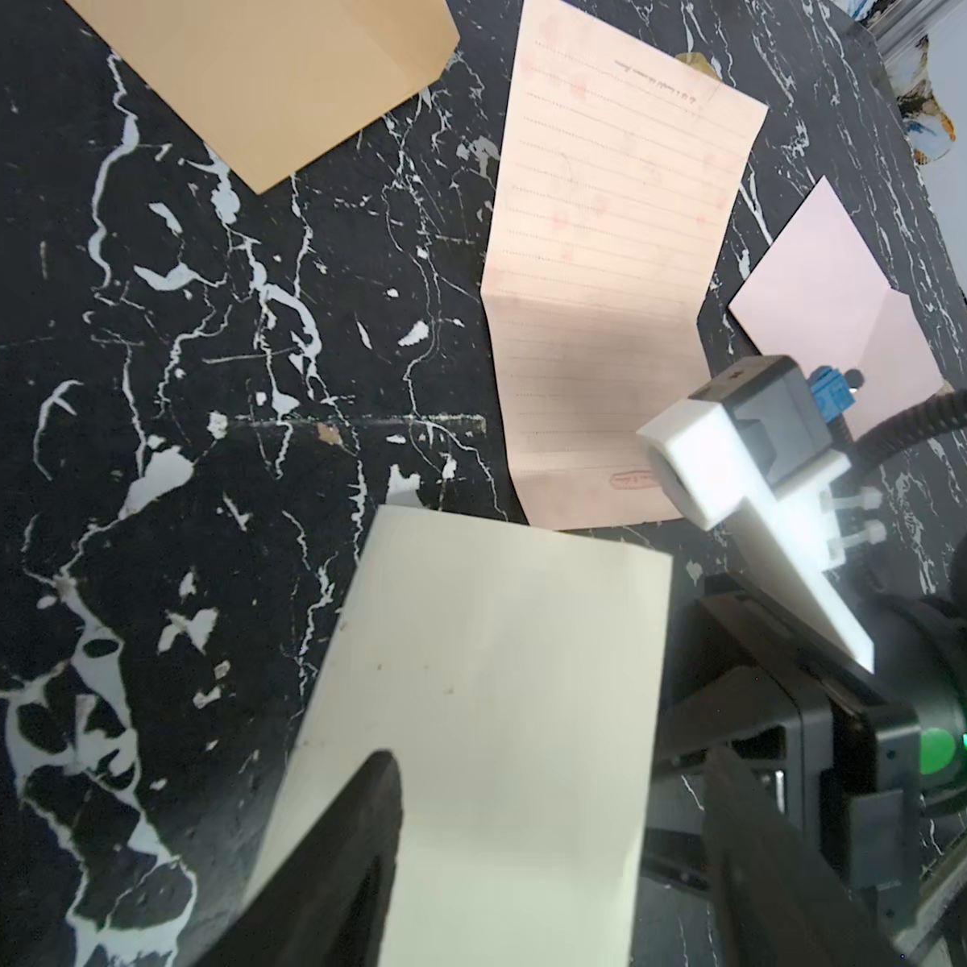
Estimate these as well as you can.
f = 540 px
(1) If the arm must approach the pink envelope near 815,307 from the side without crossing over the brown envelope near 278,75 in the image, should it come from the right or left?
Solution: right
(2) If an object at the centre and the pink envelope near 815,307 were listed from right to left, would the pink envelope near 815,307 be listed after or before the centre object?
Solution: before
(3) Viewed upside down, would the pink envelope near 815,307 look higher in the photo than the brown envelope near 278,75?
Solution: yes
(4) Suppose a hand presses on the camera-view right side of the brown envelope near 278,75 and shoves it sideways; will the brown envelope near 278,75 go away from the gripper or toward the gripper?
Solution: away from the gripper
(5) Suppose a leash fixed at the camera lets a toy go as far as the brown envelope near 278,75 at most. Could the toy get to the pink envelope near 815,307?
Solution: no
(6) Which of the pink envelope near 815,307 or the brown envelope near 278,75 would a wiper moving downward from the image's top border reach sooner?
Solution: the brown envelope
